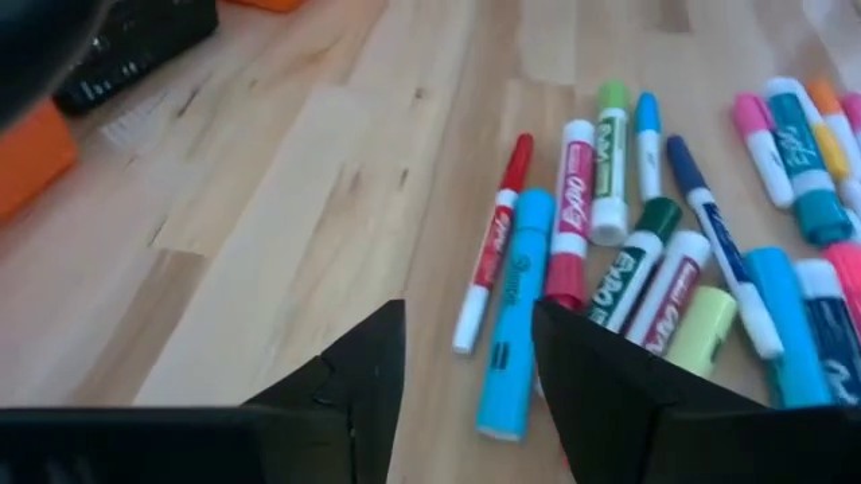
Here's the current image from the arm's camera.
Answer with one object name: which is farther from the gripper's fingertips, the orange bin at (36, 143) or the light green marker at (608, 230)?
the orange bin
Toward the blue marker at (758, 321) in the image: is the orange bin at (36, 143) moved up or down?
down
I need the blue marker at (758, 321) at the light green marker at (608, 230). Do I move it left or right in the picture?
left
